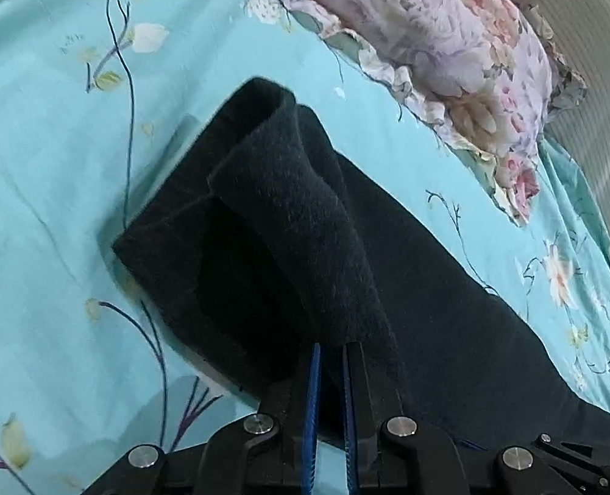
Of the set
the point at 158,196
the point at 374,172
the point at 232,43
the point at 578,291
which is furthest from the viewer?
the point at 578,291

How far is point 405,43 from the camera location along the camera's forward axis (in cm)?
35.0

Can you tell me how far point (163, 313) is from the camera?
0.461 ft

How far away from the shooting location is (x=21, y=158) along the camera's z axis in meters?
0.125

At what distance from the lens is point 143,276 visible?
13.7 centimetres

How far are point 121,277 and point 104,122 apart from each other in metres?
0.077

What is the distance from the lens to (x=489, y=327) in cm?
25.1

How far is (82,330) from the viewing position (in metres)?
0.122

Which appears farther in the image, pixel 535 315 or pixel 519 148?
pixel 519 148

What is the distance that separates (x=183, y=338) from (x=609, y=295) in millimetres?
843

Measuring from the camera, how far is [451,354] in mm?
218

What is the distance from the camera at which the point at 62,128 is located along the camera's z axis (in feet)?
0.463

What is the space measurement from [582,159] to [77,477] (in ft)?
2.462

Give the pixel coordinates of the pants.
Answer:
[315,235]

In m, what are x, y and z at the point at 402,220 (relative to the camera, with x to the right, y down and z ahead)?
(0.059, -0.017, 0.221)

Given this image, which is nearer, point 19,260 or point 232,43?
point 19,260

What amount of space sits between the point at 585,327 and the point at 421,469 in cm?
59.3

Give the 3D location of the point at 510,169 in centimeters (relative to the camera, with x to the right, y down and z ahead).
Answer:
(26.7, -10.4, 43.0)
